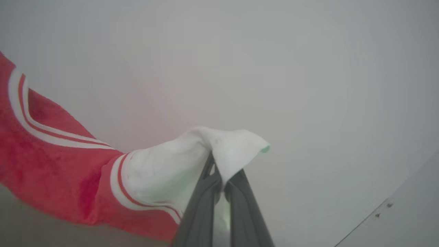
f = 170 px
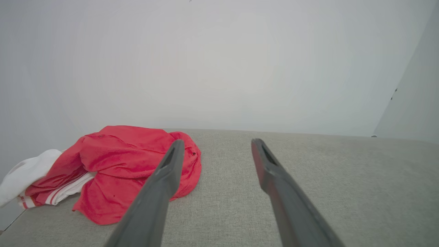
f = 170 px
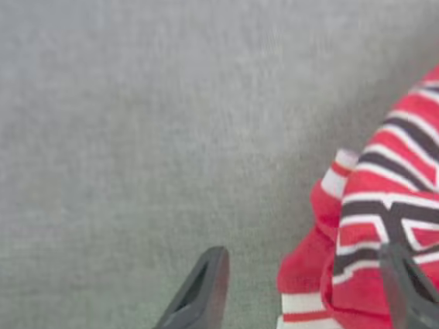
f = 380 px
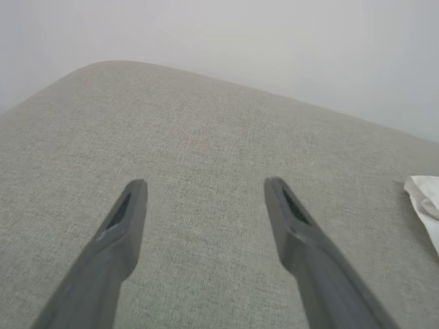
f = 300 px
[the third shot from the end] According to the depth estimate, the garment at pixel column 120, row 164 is 26.5 cm from the camera.
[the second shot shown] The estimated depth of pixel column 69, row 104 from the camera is 60.8 cm.
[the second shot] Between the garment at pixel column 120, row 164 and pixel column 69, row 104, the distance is 53.6 cm.
